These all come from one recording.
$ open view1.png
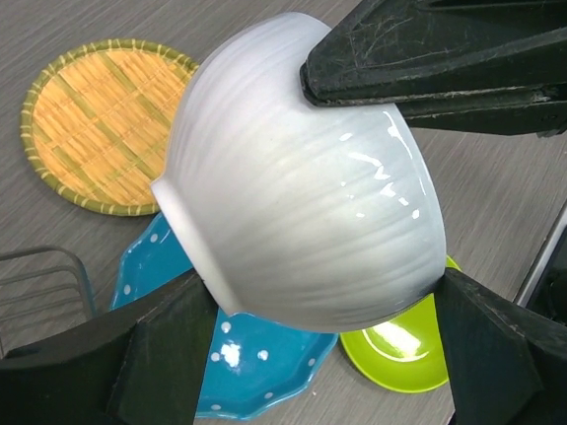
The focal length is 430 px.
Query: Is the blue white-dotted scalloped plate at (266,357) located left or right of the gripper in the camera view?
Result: left
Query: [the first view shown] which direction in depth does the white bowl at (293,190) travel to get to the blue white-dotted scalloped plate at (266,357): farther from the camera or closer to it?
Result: farther
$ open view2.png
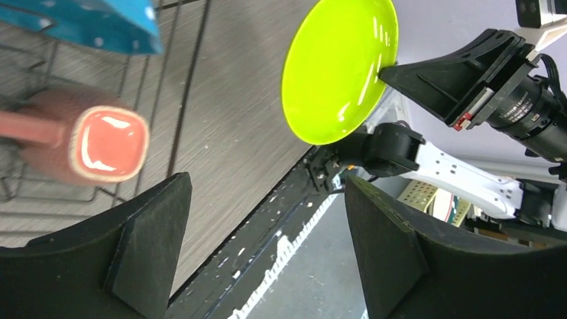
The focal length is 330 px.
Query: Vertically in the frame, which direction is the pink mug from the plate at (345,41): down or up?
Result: down
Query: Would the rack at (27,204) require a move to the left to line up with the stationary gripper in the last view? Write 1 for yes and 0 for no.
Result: 0
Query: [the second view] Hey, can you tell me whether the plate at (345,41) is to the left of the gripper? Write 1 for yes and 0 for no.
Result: 0
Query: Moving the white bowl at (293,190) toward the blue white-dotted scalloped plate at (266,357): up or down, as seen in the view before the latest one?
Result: down
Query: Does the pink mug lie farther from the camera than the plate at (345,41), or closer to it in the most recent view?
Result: closer
